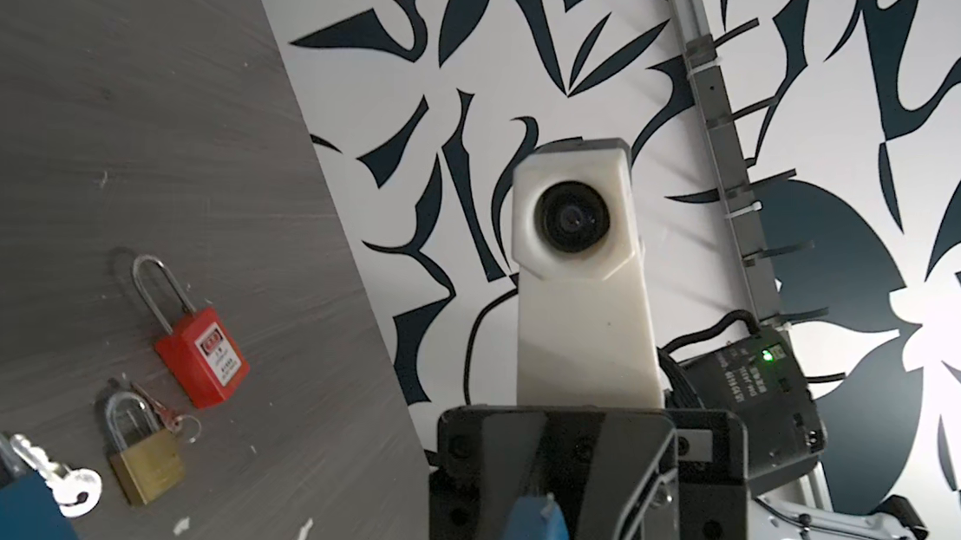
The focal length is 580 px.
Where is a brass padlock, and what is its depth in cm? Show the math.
Position in the image: (146, 464)
Endpoints: (115, 394), (163, 494)
Apparent size = √((163 - 115)² + (494 - 394)²) = 111 px
Real size ≈ 5.5 cm
Distance = focal length · real size / apparent size = 580 · 5.5 / 111 = 28.7 cm
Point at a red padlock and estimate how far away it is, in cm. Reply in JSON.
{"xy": [198, 352], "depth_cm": 34.1}
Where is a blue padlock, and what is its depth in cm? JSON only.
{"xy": [7, 536], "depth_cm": 22.0}
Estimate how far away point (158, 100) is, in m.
0.40
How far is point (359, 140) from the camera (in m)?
0.71
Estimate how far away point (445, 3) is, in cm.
67.8
